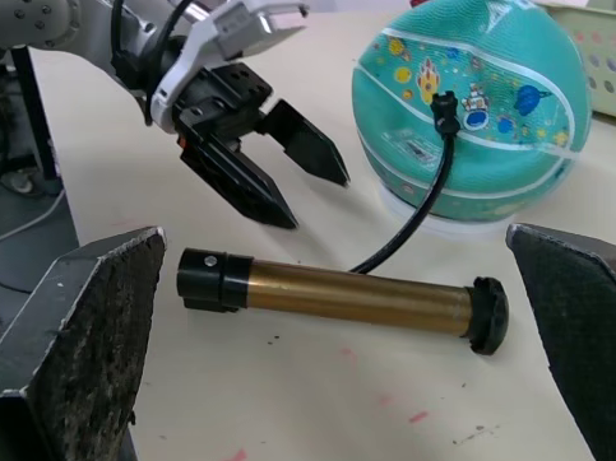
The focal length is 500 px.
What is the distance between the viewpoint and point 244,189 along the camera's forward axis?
274 millimetres

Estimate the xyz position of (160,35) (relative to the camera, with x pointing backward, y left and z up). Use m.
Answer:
(-0.289, 0.089, 0.117)

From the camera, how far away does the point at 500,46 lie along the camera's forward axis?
33.2cm

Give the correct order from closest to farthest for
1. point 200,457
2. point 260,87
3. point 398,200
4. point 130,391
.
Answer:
1. point 130,391
2. point 200,457
3. point 260,87
4. point 398,200

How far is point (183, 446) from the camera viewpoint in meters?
0.243

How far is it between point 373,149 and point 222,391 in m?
0.198

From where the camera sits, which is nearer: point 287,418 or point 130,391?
point 130,391

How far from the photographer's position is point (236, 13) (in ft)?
0.866

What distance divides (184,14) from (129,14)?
33mm

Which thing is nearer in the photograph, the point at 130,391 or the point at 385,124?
the point at 130,391

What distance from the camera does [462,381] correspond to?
0.922 feet

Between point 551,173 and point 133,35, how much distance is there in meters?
0.277

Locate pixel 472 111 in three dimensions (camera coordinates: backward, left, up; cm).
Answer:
(-34.9, -11.6, 8.4)

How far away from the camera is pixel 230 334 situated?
0.981ft

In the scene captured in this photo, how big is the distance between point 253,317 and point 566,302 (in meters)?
0.241

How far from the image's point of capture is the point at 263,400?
0.872ft

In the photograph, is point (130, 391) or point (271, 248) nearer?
point (130, 391)

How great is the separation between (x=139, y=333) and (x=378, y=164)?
0.299 metres

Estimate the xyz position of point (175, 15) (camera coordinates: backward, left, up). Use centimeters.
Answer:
(-28.2, 7.8, 12.6)

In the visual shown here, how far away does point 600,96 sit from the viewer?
0.530m

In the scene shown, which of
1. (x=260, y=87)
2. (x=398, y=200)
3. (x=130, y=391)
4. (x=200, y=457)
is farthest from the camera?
(x=398, y=200)

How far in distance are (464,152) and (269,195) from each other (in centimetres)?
14.5

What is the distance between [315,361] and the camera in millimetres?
287
